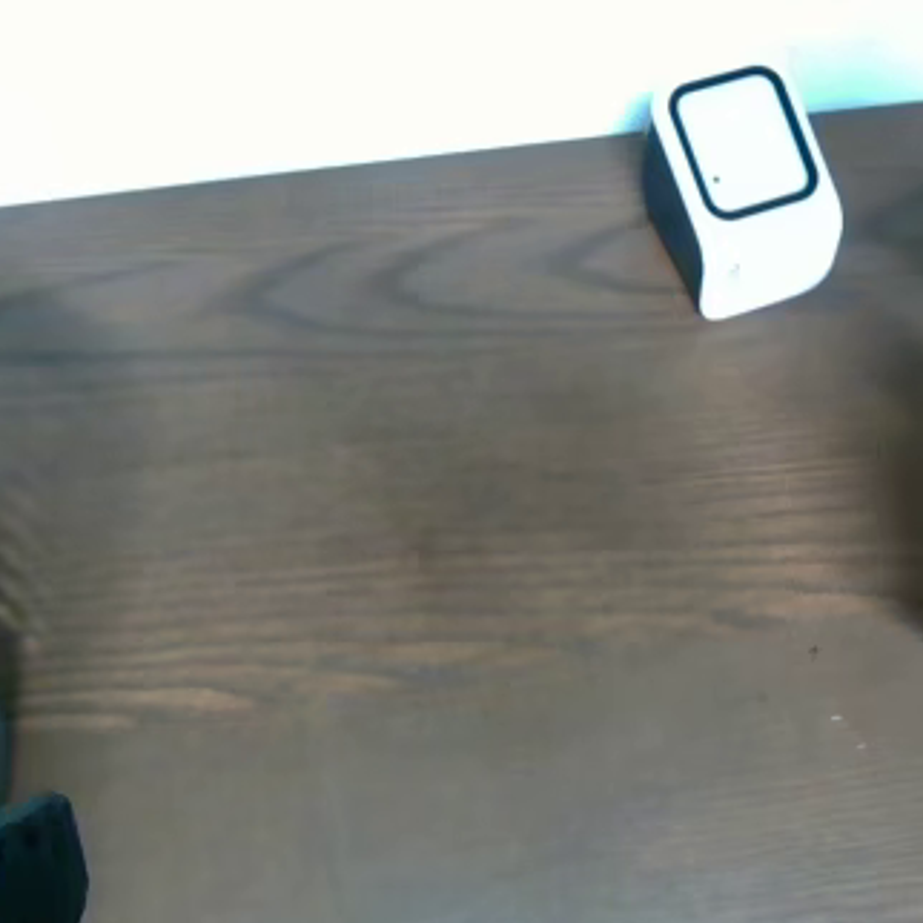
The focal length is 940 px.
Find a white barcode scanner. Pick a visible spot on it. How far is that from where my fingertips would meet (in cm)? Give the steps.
Where the fingertips would meet: at (507, 846), depth ~ 9.5 cm
White barcode scanner: at (743, 199), depth ~ 52.4 cm
Forward = object depth - fingertip depth = 52.4 - 9.5 = 42.9 cm
Right of the fingertips ~ 12.9 cm
Down from the fingertips ~ -21.3 cm
Straight-line distance = sqrt(forward**2 + right**2 + down**2) = sqrt(42.9**2 + 12.9**2 + (-21.3)**2) = 49.6 cm
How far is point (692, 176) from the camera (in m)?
0.523
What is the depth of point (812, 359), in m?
0.560
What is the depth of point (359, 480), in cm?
52.7
